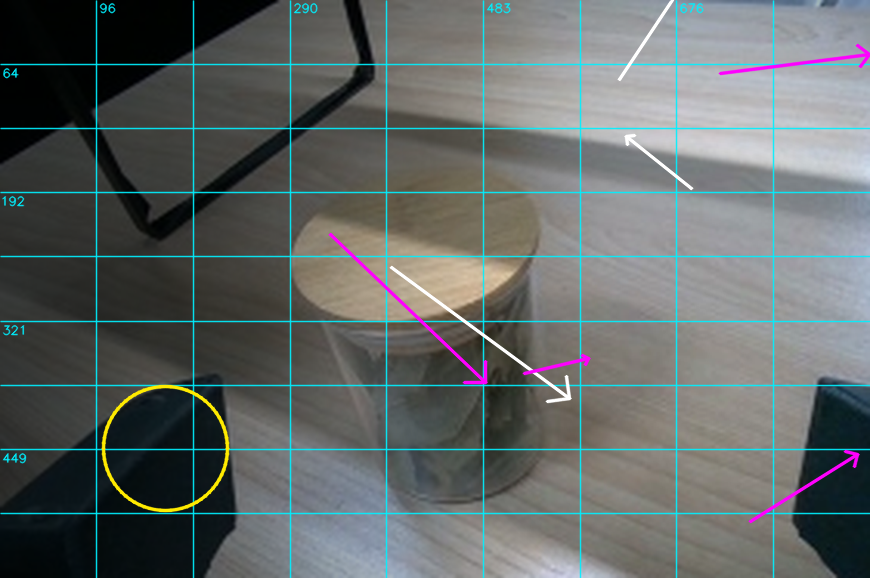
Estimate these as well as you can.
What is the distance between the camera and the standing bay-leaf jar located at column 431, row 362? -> ~17.5 cm
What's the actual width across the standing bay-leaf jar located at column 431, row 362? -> ~5.5 cm
